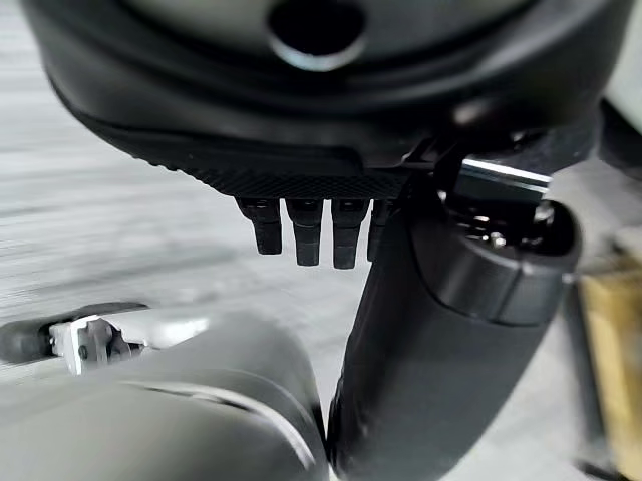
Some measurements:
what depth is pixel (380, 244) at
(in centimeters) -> The camera is 6.2 centimeters from pixel (380, 244).
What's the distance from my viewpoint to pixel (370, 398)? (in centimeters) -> I'd estimate 7.0 centimeters.
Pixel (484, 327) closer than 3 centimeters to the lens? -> no
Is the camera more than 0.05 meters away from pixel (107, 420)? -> yes
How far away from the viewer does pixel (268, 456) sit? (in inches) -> About 3.2 inches from the camera.
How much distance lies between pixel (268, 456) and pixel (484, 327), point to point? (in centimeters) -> Looks like 6.9 centimeters.
